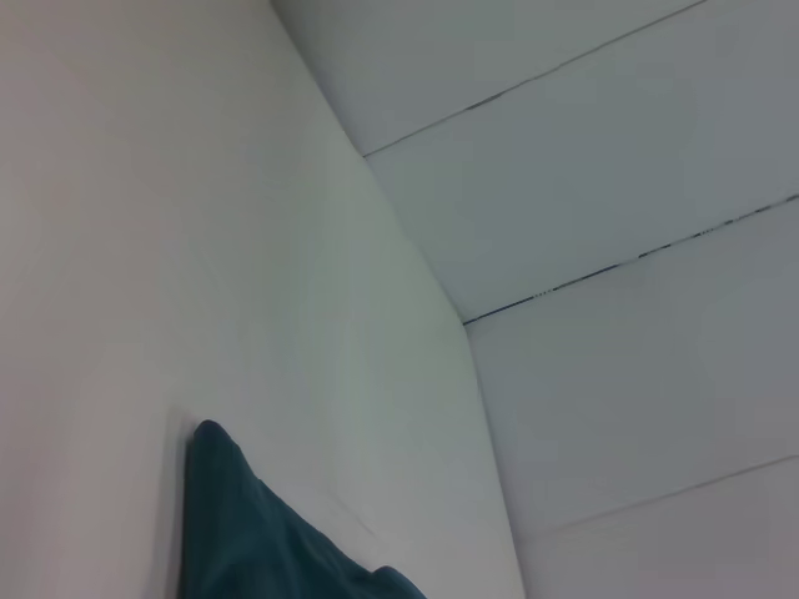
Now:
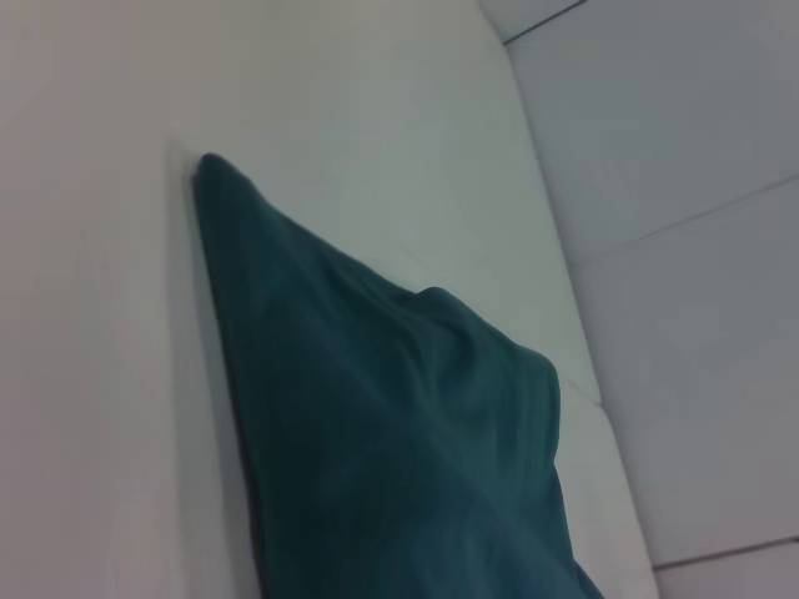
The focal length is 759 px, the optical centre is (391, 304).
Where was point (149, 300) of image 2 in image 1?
[132, 560]
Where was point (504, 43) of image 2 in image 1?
[464, 323]
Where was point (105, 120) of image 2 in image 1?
[124, 387]
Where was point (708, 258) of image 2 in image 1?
[648, 551]
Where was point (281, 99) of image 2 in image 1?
[270, 369]
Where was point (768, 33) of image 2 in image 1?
[697, 346]
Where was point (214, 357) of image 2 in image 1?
out of view
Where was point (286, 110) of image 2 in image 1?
[274, 379]
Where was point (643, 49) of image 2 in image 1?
[587, 345]
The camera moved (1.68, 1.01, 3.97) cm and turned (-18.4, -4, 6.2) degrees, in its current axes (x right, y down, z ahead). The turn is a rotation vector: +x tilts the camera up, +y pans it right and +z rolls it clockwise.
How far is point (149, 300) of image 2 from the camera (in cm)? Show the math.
Match in image 1: (132, 560)
Lens distortion: small
Corrected for the turn = (132, 560) rotated by (18.4, 4, -6.2) degrees = (217, 326)
Parallax in x = 217 − 149 = 68 px
Pixels from centre = 217 − 391 = -174 px
Depth = (focal length × move right − pixels from centre × move ahead) ÷ parallax = (759 × 1.68 − (-174) × 3.97) ÷ 68 = (1275.12 − (-690.78)) ÷ 68 = 1965.9 ÷ 68 = 28.9 cm
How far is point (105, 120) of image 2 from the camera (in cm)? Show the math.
Match in image 1: (124, 387)
Lens distortion: small
Corrected for the turn = (124, 387) rotated by (18.4, 4, -6.2) degrees = (177, 167)
Parallax in x = 177 − 105 = 72 px
Pixels from centre = 177 − 391 = -214 px
Depth = (focal length × move right − pixels from centre × move ahead) ÷ parallax = (759 × 1.68 − (-214) × 3.97) ÷ 72 = (1275.12 − (-849.58)) ÷ 72 = 2124.7 ÷ 72 = 29.5 cm
